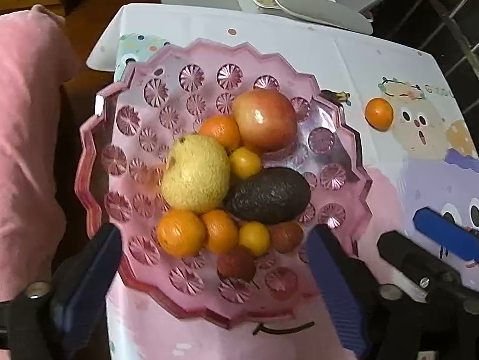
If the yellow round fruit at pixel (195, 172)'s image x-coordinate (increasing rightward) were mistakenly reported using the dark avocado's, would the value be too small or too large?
too large
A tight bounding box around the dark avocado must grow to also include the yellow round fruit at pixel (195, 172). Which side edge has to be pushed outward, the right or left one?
left
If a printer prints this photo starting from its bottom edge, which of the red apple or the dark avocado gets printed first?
the dark avocado
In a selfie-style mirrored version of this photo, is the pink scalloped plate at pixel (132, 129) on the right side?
yes
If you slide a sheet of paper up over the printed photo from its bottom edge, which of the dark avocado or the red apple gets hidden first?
the dark avocado
